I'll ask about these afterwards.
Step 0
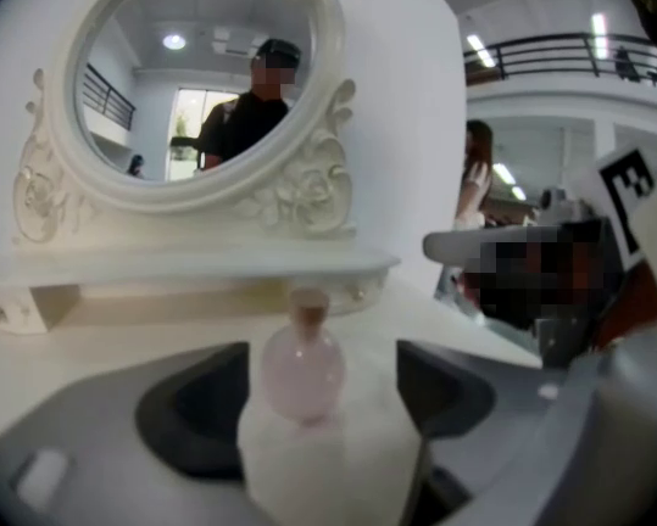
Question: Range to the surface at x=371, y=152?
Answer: ~37.8 cm

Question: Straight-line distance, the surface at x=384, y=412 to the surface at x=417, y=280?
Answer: ~59.1 cm

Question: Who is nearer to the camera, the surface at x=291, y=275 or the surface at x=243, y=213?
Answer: The surface at x=291, y=275

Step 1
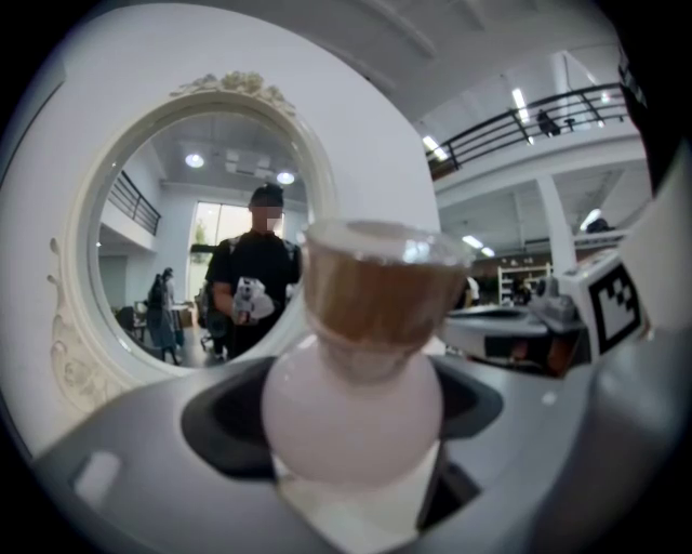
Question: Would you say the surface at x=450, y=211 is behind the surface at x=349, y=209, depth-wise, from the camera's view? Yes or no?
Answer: Yes

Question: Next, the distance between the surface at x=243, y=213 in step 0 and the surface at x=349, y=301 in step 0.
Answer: ~21.7 cm

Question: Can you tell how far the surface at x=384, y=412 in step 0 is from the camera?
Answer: ~13.6 cm

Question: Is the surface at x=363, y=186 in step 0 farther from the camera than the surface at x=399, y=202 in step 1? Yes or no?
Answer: No

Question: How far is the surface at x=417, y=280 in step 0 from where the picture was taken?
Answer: ~65.1 cm

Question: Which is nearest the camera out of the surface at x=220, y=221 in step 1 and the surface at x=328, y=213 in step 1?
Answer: The surface at x=328, y=213 in step 1

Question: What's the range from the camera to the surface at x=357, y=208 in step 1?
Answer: ~40.7 cm

